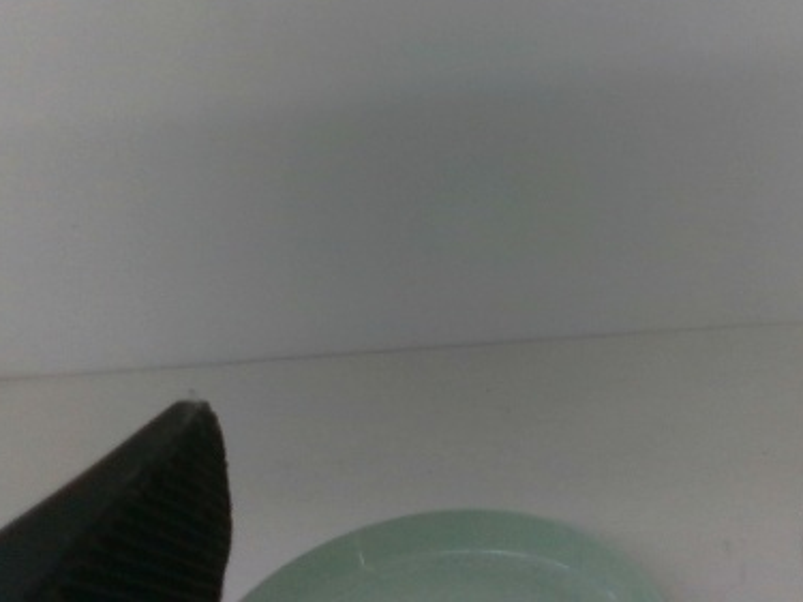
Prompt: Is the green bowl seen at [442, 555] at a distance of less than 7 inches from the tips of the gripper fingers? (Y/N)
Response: N

